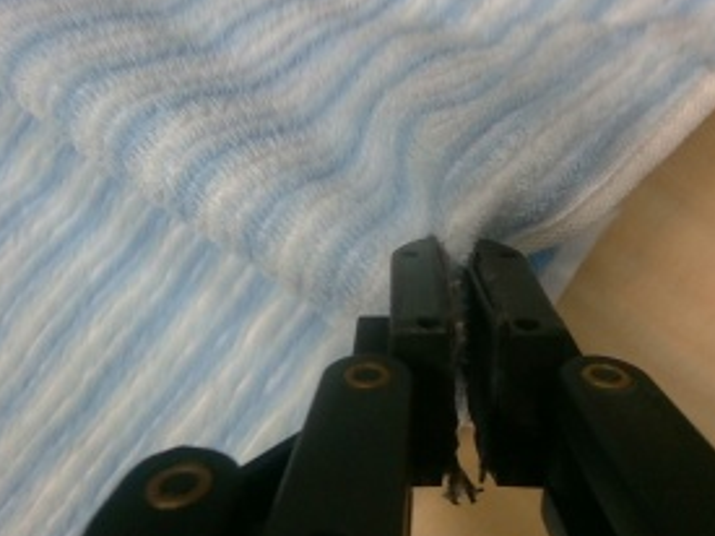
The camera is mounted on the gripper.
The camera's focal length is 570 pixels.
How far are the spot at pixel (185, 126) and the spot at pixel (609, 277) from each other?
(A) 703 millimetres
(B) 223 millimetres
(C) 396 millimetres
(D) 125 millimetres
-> D
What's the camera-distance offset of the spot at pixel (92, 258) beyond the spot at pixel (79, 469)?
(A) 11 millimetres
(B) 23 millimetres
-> B
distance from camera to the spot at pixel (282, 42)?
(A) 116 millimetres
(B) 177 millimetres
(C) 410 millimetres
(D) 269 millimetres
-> B
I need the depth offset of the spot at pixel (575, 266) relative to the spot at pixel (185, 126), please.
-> -23 millimetres
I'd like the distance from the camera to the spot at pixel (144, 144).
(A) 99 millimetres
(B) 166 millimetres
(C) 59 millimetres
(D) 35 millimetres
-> B
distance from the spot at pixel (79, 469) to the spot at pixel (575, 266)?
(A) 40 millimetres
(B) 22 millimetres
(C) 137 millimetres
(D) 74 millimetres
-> C
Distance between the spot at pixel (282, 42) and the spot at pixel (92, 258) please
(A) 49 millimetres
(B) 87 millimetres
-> B
